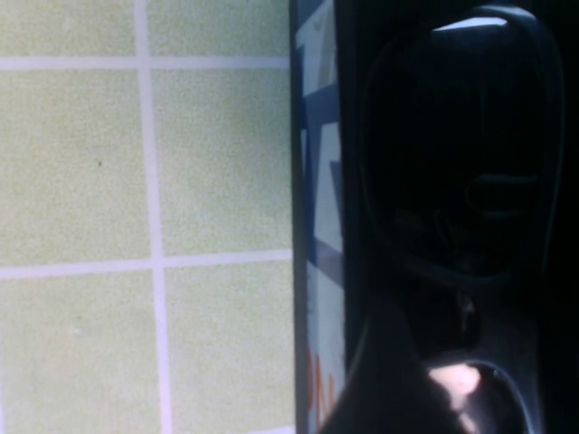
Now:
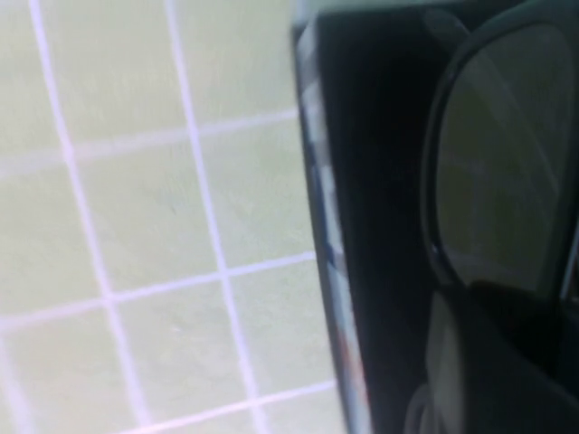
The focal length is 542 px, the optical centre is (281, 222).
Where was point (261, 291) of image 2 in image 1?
[206, 294]
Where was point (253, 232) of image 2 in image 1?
[207, 212]
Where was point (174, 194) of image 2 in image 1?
[104, 141]
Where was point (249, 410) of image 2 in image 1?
out of view
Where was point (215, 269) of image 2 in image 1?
[147, 255]
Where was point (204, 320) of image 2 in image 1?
[120, 324]
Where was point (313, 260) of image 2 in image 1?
[284, 262]
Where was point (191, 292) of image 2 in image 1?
[107, 282]
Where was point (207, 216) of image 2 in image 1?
[147, 180]
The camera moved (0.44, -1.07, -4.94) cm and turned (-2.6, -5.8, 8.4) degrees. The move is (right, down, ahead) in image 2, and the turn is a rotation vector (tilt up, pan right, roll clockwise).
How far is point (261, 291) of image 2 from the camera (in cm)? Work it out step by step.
Same point in image 1: (206, 294)
Lens distortion: small
With the camera's turn undone = (206, 294) rotated by (2.6, 5.8, -8.4) degrees = (271, 275)
Disparity in y = 275 - 291 = -16 px
Pixels from centre = 275 - 222 = 53 px
Depth = (focal length * move down - pixels from centre * move ahead) / disparity = (542 * (-1.07) - 53 * (-4.94)) / (-16) = (-579.94 - (-261.82)) / (-16) = -318.12 / (-16) = 19.9 cm
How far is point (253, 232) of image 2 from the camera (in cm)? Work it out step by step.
Same point in image 1: (207, 212)
Lens distortion: small
With the camera's turn undone = (207, 212) rotated by (2.6, 5.8, -8.4) degrees = (260, 194)
Disparity in y = 194 - 232 = -38 px
Pixels from centre = 194 - 222 = -28 px
Depth = (focal length * move down - pixels from centre * move ahead) / disparity = (542 * (-1.07) - (-28) * (-4.94)) / (-38) = (-579.94 - 138.32) / (-38) = -718.26 / (-38) = 18.9 cm
